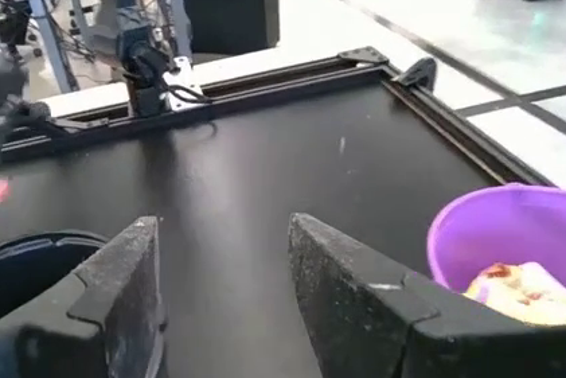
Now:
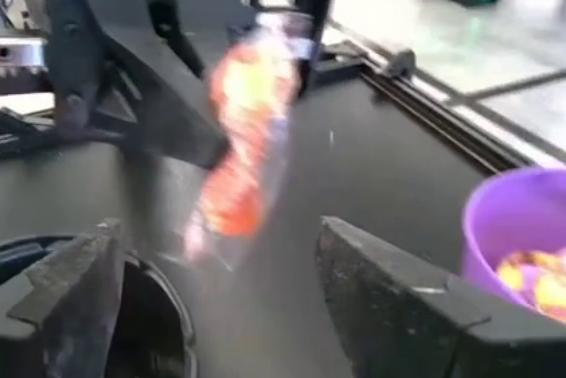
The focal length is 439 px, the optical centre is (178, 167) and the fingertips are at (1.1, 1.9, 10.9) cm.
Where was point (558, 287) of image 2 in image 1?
[509, 299]
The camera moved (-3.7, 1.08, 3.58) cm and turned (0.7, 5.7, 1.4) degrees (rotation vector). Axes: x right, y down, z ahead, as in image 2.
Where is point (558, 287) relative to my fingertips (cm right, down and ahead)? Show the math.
Match in image 1: (509, 299)
Lens distortion: small
Corrected for the turn = (509, 299) rotated by (-0.7, -5.7, -1.4) degrees = (449, 289)
Disparity in x = 449 − 558 = -109 px
Pixels from centre = 449 − 178 = 271 px
Depth = (focal length × move right − pixels from centre × move ahead) ÷ disparity = (439 × (-3.7) − 271 × 3.58) ÷ (-109) = (-1624.3 − 970.18) ÷ (-109) = -2594.48 ÷ (-109) = 23.8 cm
Right of the camera ≈ 20.9 cm
Down from the camera ≈ 6.6 cm
Offset = (right, down, depth) − fingertips = (20.9, 6.6, 23.8) − (1.1, 1.9, 10.9) = (19.8, 4.7, 12.9) cm
If I closed now, would that point be between the fingertips? no
